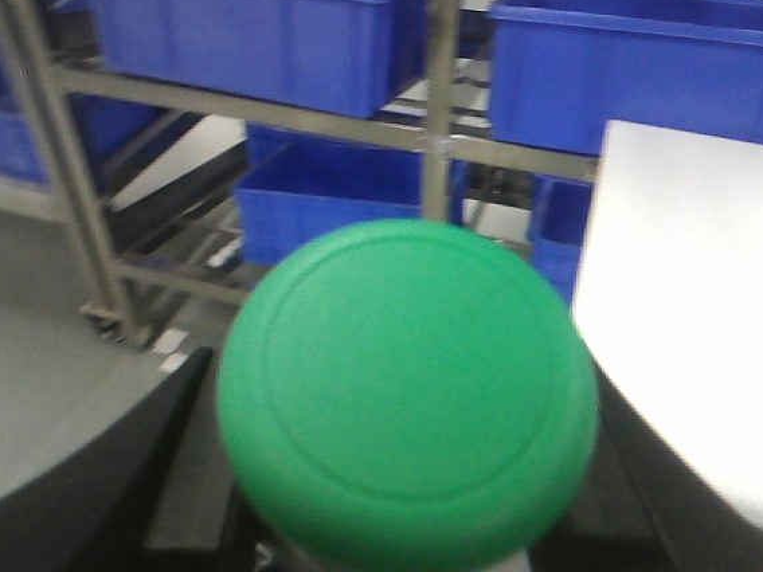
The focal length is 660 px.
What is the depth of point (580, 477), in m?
0.076
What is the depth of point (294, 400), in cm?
7.3
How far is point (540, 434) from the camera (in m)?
0.072
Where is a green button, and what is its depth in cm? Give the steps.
Position in the image: (406, 391)
Edge pixels: (216, 395), (597, 395)
Apparent size = 597 − 216 = 381 px
Actual size ≈ 4.4 cm
Depth = focal length × actual size / apparent size = 660 × 4.4 / 381 = 7.6 cm
